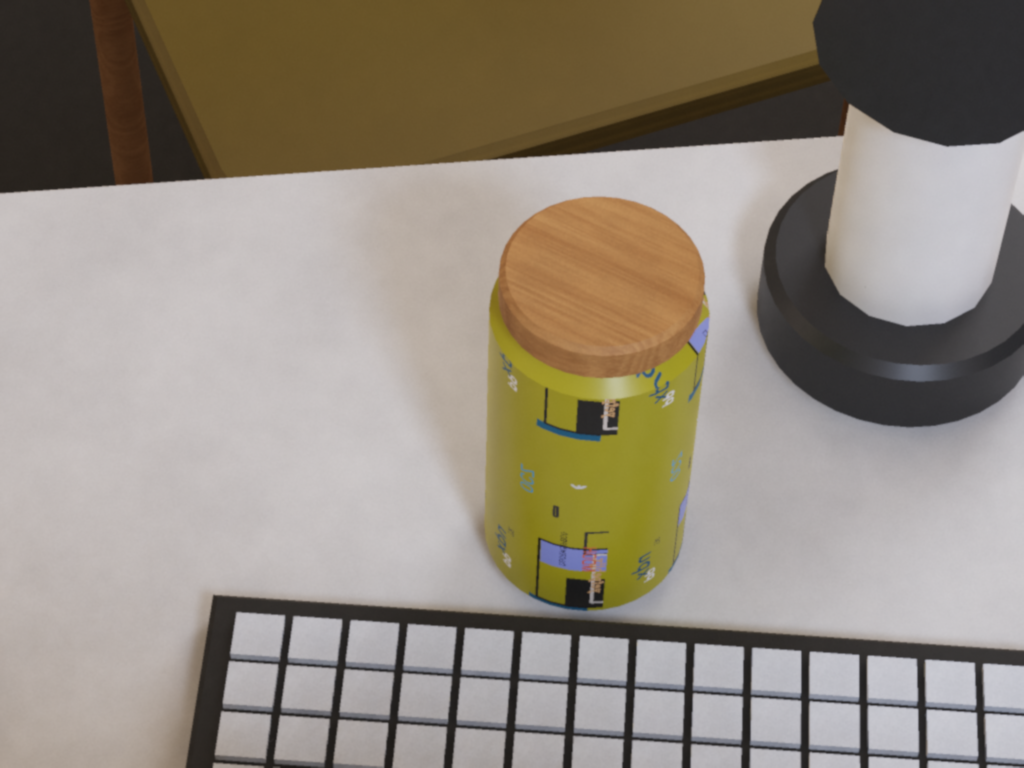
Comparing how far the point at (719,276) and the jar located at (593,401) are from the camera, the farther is the point at (719,276).
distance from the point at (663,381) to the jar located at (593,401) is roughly 22 mm
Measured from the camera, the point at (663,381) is 843 mm away.
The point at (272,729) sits 895 mm from the camera.
